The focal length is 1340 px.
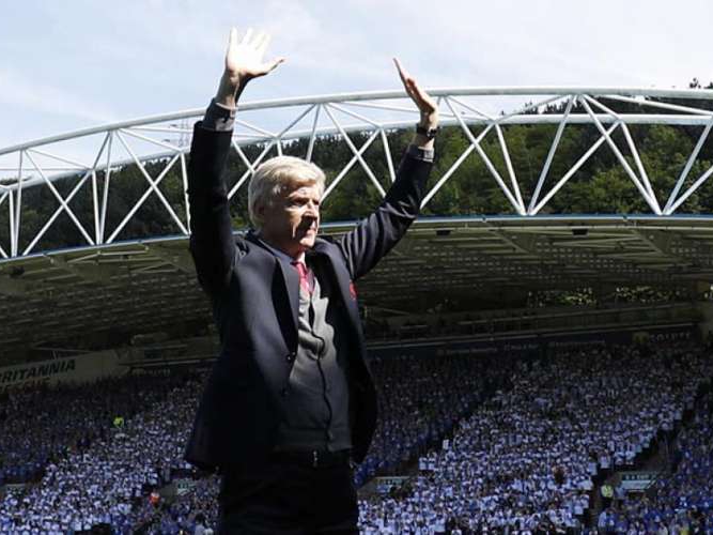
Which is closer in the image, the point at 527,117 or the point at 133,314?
the point at 527,117

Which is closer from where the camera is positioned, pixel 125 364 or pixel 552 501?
pixel 552 501

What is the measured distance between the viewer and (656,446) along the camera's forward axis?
2817 centimetres

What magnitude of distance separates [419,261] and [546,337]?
18.5 ft

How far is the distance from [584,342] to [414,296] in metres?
5.72

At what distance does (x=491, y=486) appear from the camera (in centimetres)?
2748

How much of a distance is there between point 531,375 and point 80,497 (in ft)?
38.2

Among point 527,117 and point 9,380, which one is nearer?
point 527,117

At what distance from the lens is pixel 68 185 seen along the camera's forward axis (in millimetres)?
71145

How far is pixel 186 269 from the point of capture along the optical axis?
32.2 metres

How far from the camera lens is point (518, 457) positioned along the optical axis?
28.7m

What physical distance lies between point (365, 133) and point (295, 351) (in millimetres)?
60145

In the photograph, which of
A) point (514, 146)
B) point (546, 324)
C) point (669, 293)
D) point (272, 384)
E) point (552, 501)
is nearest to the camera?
point (272, 384)

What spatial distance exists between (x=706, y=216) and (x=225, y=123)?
2210cm

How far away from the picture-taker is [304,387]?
3447 millimetres

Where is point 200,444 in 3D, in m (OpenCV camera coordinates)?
(-0.40, 0.45, 3.43)

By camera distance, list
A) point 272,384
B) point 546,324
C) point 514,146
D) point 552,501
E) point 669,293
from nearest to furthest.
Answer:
point 272,384
point 552,501
point 546,324
point 669,293
point 514,146

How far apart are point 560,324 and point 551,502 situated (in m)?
11.8

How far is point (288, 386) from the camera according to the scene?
3.43 meters

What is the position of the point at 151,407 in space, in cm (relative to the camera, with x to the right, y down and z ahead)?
(-597, 406, 3895)

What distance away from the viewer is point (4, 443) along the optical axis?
39096mm

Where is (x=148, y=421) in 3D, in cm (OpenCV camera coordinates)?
(-581, 427, 3733)

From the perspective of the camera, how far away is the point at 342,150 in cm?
6359
